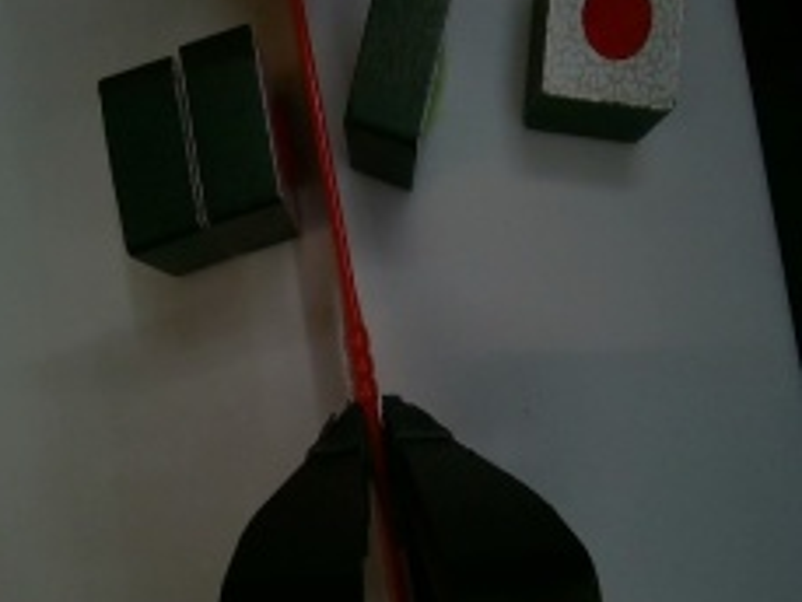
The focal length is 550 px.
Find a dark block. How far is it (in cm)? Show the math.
Pixel: (401, 43)
Edges: (358, 58), (436, 76)
Apparent size = √((436 − 358)² + (76 − 58)²) = 80 px
Actual size ≈ 1.8 cm
Distance from the camera = focal length × actual size ÷ apparent size = 550 × 1.8 ÷ 80 = 12.4 cm
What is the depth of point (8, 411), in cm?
15.5
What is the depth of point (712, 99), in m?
0.148
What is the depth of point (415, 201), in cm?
15.2
